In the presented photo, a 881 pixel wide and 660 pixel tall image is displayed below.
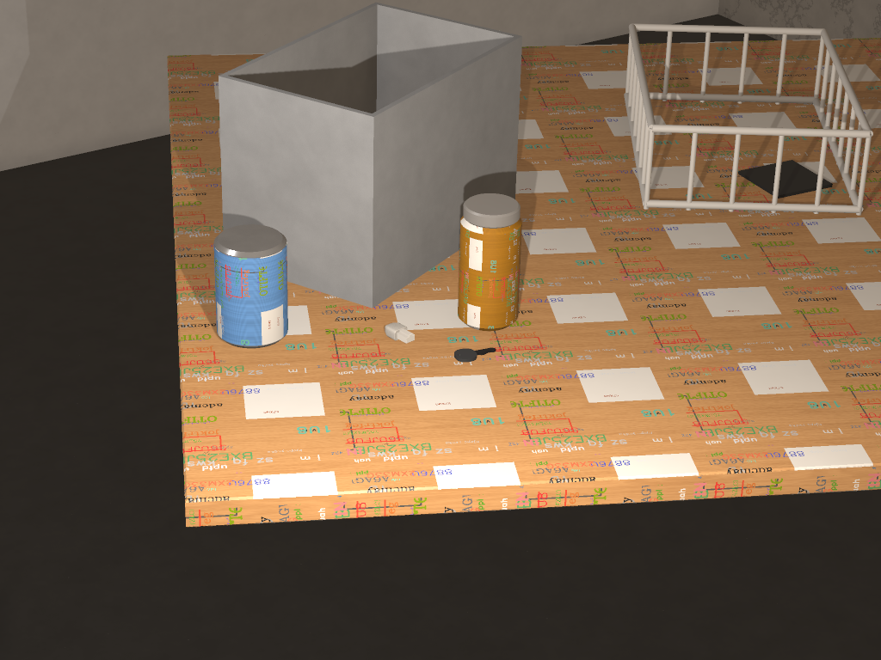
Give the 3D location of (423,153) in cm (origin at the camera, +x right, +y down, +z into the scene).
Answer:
(-1.8, -19.0, 216.5)

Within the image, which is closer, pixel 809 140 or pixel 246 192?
pixel 246 192

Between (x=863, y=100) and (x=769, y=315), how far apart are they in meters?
0.677

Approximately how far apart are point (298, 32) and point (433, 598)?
216.4cm

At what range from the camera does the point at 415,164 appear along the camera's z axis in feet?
7.079

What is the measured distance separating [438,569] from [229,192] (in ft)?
4.134

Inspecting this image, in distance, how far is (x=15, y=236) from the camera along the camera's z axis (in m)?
4.406

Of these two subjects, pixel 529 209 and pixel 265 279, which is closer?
pixel 265 279

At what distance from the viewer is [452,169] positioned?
2.229 meters

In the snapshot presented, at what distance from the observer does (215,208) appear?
7.806 feet

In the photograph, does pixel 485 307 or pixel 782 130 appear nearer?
pixel 485 307

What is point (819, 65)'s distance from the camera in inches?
105.86

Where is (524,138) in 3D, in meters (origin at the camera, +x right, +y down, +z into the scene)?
(0.108, -0.246, 2.590)

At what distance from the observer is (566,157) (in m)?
2.538

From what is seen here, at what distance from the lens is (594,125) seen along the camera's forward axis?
2.634m

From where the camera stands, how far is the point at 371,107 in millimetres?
2419

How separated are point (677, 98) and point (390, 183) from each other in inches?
28.15
